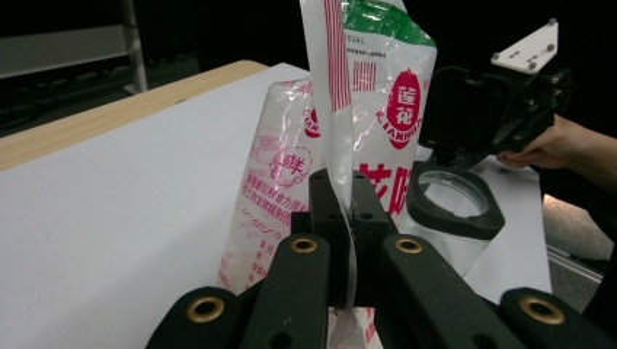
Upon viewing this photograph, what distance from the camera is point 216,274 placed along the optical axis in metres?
0.260

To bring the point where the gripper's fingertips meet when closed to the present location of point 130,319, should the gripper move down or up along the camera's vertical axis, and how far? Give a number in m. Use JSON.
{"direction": "down", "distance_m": 0.095}

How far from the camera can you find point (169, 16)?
6.965ft

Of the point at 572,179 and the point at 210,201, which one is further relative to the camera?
the point at 572,179

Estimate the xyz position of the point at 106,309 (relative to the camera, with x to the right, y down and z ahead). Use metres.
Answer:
(-0.145, 0.096, 0.225)

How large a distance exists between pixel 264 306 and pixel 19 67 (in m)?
1.987

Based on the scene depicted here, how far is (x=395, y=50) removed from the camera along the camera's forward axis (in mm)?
155

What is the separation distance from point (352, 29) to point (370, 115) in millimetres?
43

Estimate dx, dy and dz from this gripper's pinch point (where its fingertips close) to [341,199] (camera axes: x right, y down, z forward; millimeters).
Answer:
(0, 0, -23)

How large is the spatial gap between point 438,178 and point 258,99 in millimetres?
330

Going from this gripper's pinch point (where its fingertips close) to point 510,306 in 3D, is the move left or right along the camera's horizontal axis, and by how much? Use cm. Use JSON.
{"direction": "right", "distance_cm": 2.7}

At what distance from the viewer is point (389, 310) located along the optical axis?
7.2 cm

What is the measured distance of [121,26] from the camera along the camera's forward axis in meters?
1.706

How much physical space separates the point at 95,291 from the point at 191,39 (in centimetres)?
249.5

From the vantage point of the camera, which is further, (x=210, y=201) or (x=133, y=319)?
(x=210, y=201)

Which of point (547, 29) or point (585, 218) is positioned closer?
point (547, 29)

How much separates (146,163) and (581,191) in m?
1.522

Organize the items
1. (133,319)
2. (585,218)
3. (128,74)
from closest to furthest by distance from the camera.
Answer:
(133,319), (585,218), (128,74)

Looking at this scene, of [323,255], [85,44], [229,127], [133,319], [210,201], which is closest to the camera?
[323,255]

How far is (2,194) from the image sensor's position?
29.0 cm

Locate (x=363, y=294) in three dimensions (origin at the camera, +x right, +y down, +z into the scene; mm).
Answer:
(14, 31, 81)

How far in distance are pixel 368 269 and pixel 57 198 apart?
0.332 meters

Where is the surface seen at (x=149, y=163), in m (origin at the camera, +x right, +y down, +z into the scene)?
(-0.180, -0.012, 0.355)

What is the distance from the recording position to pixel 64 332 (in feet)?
0.685

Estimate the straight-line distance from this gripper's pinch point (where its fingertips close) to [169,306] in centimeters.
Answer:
18.8

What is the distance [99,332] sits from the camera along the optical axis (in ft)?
0.696

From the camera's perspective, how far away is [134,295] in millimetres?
235
